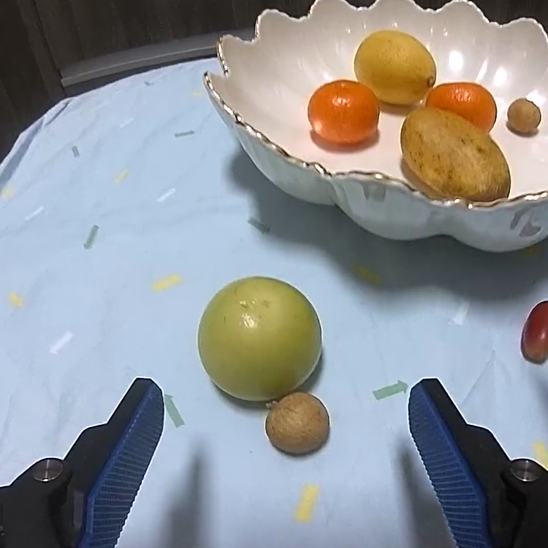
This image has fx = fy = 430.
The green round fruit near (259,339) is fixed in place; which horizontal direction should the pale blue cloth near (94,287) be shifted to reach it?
right
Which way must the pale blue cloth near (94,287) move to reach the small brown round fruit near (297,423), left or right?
right
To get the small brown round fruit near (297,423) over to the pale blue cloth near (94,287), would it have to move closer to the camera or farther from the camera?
farther
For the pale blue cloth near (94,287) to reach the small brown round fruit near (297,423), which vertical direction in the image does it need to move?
down
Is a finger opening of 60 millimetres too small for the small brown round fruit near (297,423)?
no
